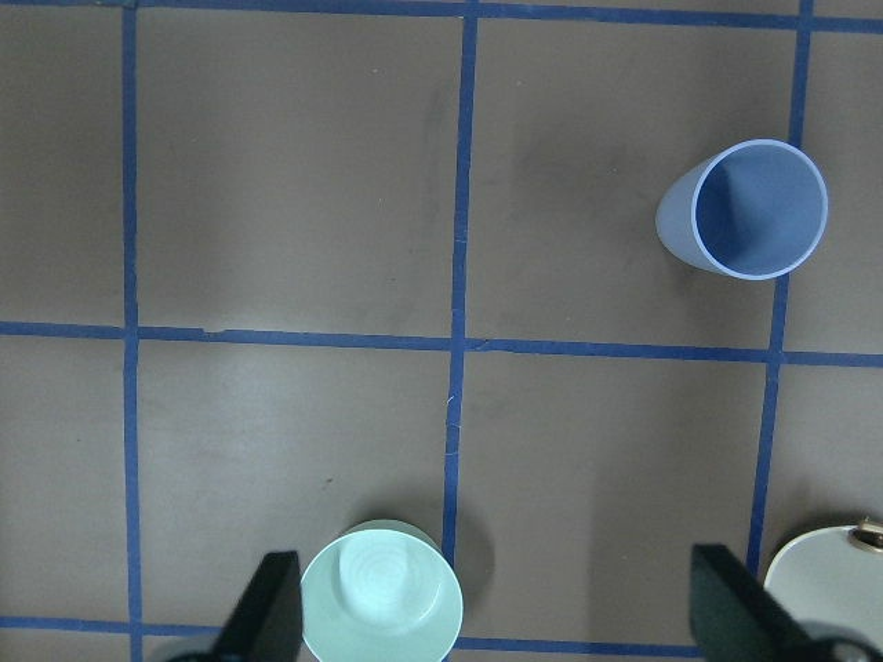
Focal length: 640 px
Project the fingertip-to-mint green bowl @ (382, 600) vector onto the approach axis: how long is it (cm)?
~32.3 centimetres
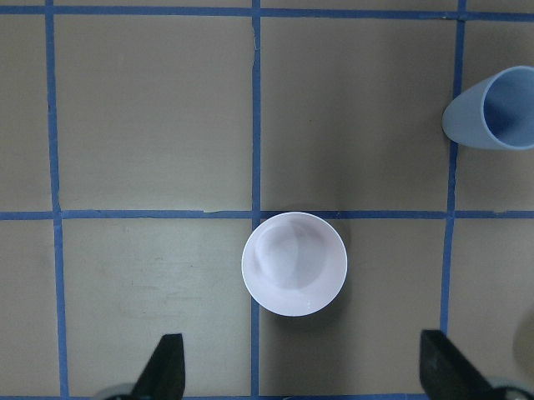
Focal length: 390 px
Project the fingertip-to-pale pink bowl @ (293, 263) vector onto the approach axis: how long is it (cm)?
~31.1 centimetres
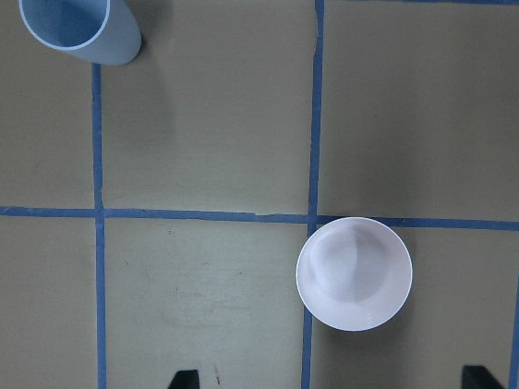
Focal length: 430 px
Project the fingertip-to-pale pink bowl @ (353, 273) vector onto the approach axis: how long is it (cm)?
~31.8 centimetres
